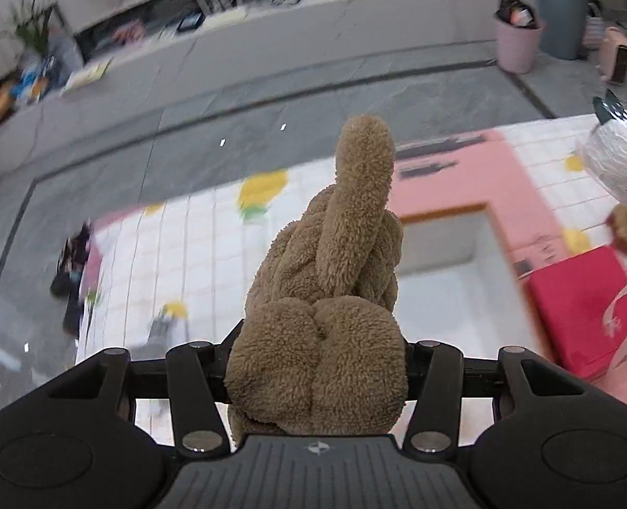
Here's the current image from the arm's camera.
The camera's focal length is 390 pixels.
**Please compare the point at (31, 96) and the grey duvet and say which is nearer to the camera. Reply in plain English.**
No grey duvet in view, so I can't say.

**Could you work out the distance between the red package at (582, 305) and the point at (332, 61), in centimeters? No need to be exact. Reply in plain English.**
The red package at (582, 305) and the point at (332, 61) sit about 157 cm from each other.

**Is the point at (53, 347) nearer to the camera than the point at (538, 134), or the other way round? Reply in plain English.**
For the point at (538, 134) versus the point at (53, 347), closer to the camera is the point at (538, 134).

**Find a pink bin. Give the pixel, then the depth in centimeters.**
(519, 45), 119 cm

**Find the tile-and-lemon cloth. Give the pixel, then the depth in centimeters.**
(191, 242), 54 cm

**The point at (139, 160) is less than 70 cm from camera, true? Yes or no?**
No.

